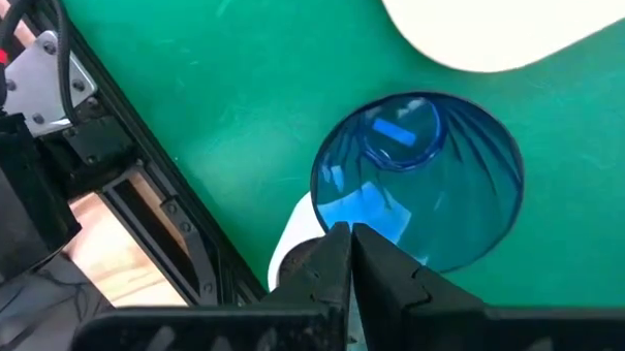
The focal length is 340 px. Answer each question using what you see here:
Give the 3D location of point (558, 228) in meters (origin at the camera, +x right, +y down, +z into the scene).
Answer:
(0.193, 0.042, 0.255)

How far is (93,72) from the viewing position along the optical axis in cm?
25.7

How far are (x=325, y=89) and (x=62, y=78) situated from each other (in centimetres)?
18.5

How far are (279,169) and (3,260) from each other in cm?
17.3

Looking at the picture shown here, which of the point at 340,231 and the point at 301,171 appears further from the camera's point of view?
the point at 301,171

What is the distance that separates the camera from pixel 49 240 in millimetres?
189

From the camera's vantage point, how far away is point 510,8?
0.657 ft

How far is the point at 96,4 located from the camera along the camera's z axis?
0.249 meters

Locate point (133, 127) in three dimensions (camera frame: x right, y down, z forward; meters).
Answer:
(-0.143, -0.038, 0.270)

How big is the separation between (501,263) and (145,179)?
1.012 feet

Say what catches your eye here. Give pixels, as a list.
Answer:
- cup (422, 180)

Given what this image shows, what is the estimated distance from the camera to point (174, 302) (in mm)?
342

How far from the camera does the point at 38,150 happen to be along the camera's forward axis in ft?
0.692

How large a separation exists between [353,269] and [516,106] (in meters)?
0.200

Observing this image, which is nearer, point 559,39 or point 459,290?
point 459,290

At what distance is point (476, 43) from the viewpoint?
20.1cm

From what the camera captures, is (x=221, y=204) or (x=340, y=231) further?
(x=221, y=204)

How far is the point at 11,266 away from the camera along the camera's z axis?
6.55 inches
